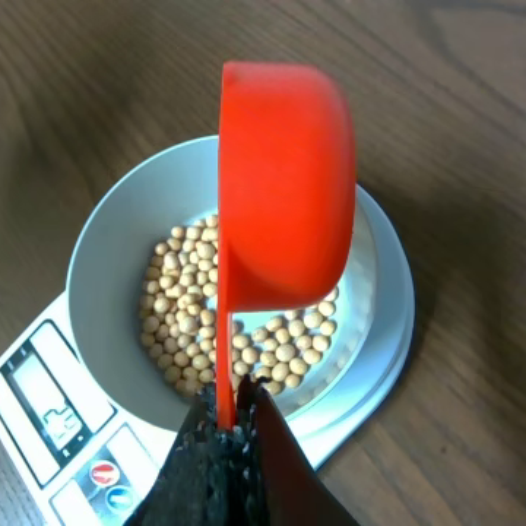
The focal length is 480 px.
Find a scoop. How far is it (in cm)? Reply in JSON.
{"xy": [285, 176], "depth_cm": 10.2}
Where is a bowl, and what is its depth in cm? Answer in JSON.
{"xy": [108, 249], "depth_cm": 20.7}
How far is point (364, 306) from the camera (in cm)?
17.2
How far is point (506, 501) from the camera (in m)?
0.200
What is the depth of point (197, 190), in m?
0.221
